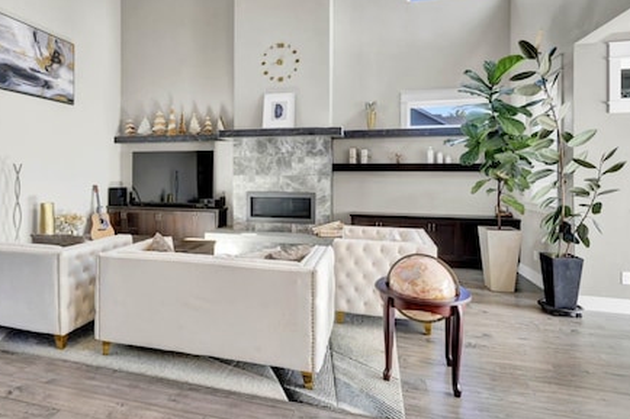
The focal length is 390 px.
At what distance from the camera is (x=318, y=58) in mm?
5827

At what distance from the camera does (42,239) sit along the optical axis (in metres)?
3.19

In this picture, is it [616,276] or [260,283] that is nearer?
[260,283]

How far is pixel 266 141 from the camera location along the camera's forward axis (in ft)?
20.1

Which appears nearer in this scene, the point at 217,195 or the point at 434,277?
the point at 434,277

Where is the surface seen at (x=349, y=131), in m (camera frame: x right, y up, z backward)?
(0.50, 1.26, -6.22)

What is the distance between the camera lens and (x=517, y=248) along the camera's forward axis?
4.79 m

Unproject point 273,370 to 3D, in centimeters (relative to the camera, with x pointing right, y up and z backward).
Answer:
(-30, -108, -272)

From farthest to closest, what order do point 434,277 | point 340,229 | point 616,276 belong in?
point 340,229
point 616,276
point 434,277

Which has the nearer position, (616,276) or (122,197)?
(616,276)

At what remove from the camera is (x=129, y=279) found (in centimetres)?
260

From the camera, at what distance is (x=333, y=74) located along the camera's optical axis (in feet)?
20.6

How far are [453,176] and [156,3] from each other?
5.90m

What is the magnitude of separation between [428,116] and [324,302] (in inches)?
174

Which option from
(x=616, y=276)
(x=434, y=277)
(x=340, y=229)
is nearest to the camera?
(x=434, y=277)

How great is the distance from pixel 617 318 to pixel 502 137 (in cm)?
194

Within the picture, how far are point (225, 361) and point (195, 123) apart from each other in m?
4.60

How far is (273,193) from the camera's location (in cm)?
617

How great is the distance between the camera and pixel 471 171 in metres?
6.09

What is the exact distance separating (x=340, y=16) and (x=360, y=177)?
2.62 m

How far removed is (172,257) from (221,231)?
11.6ft

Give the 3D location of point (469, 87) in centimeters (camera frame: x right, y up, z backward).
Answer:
(173, 142, -470)

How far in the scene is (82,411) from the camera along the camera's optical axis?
210 centimetres
